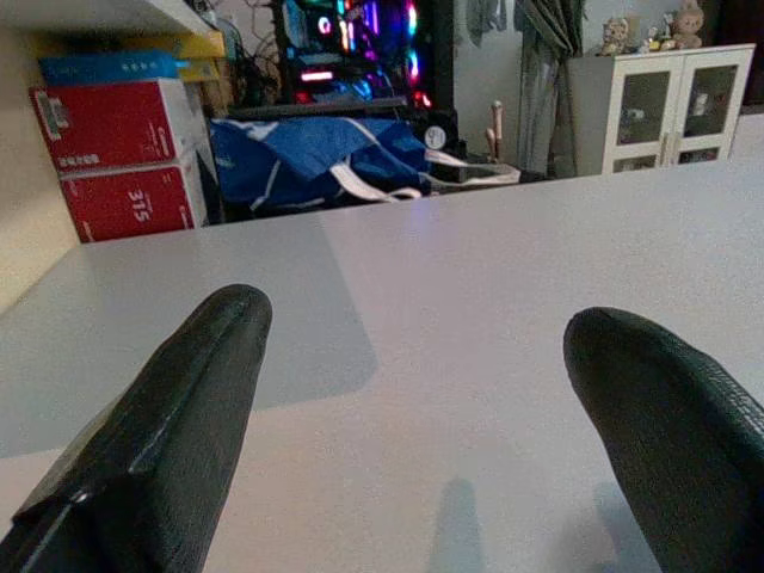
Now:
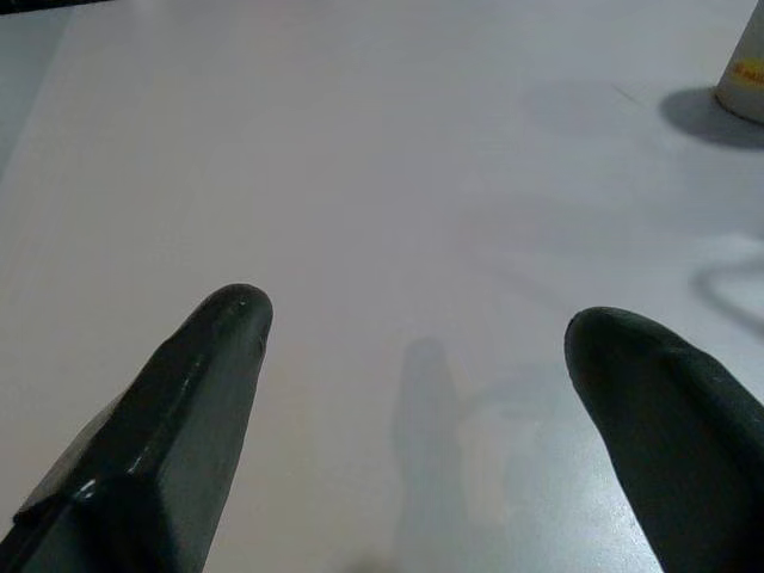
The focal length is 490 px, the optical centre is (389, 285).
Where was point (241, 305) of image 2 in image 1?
on the gripper
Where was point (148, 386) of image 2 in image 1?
on the gripper
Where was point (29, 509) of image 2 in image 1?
on the gripper
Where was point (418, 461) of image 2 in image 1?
out of view
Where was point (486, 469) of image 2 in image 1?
out of view
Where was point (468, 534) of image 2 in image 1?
out of view
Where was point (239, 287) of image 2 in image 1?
on the gripper
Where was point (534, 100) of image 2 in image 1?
out of view
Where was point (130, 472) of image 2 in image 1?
on the gripper
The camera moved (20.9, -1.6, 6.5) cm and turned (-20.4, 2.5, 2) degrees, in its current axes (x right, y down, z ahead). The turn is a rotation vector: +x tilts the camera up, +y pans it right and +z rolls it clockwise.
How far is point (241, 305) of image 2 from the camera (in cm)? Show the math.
In image 1: it moves with the camera, so can't triangulate
Depth ≈ 8.8 cm
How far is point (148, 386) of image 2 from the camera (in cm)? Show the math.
In image 1: it moves with the camera, so can't triangulate
Depth ≈ 6.6 cm
